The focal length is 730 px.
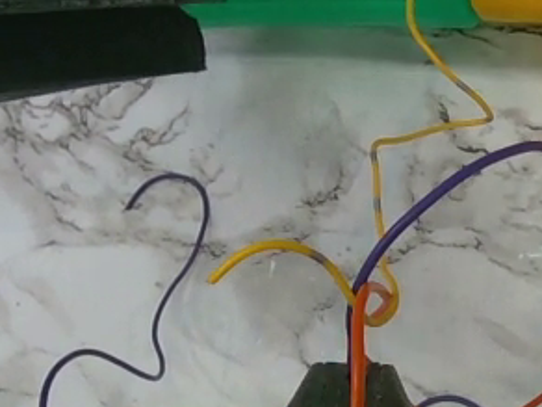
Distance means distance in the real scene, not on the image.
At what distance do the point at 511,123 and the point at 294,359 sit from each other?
108 millimetres

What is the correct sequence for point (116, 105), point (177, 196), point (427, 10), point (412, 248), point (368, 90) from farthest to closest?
point (116, 105)
point (177, 196)
point (368, 90)
point (412, 248)
point (427, 10)

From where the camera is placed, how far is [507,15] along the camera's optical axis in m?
0.191

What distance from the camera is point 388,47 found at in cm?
25.6

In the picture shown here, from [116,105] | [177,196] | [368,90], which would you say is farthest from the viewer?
[116,105]

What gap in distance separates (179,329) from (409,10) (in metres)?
0.146

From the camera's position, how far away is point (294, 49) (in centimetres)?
27.9

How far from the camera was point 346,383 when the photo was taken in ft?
0.411

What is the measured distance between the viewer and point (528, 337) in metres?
0.208

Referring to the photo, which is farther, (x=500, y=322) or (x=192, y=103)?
(x=192, y=103)

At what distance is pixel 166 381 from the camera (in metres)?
0.282

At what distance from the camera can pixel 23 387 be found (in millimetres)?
324

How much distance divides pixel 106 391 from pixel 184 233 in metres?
0.071

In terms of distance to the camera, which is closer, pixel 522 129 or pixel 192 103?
pixel 522 129

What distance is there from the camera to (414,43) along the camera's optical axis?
9.85 inches

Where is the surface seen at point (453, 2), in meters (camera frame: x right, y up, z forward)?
(0.050, 0.055, 0.201)

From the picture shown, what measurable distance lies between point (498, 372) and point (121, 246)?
0.164m

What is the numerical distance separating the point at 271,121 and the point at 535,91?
98 mm

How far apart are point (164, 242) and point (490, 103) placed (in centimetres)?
13.7

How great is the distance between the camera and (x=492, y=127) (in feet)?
0.750

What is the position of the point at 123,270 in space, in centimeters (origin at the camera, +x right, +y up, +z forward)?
(-5.8, -2.8, 30.5)

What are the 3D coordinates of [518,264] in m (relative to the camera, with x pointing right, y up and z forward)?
(0.075, -0.018, 0.214)

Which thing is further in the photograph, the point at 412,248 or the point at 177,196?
the point at 177,196
